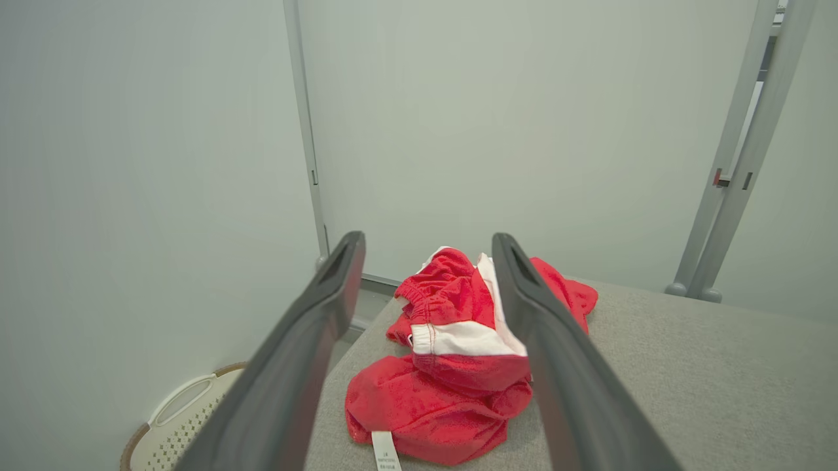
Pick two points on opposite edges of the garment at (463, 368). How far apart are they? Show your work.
Physical span ~ 15.0 cm
Edges: (388, 331), (528, 401)
Span in pixels = sqrt((528 - 388)**2 + (401 - 331)**2) = 157 px
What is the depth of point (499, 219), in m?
0.79
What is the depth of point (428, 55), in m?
0.71
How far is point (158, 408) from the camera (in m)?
0.48
